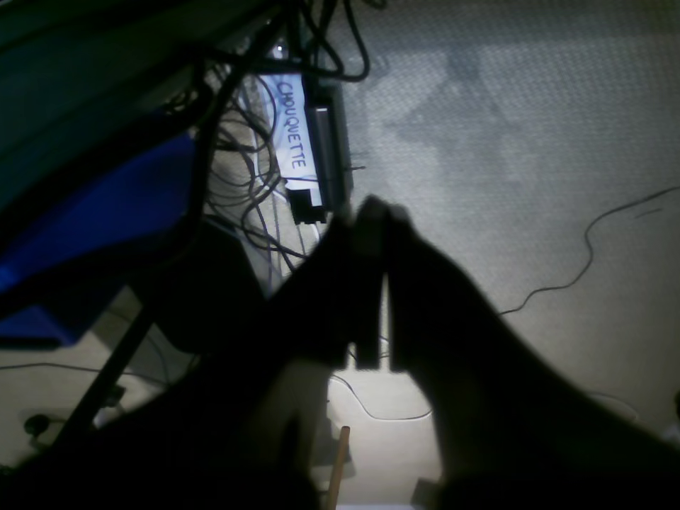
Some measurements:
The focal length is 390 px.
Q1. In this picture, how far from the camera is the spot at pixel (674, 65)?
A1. 55.0 centimetres.

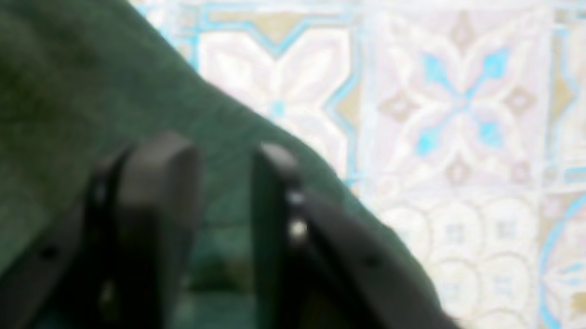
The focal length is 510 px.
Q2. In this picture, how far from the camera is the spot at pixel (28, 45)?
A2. 17.9 centimetres.

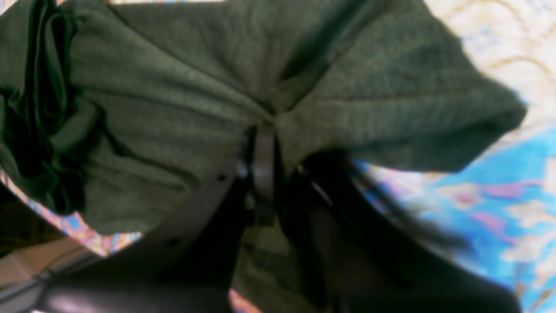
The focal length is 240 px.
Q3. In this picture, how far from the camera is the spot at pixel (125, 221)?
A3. 18.4 centimetres.

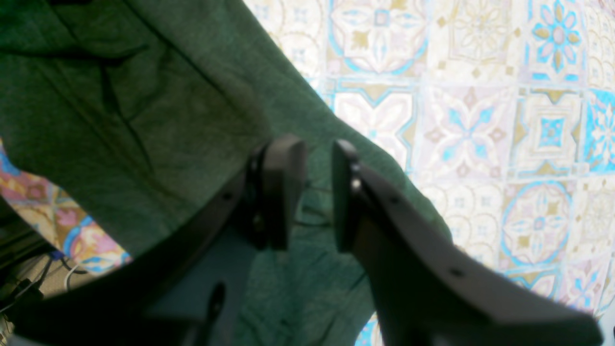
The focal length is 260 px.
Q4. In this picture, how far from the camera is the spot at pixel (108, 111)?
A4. 17.2 centimetres.

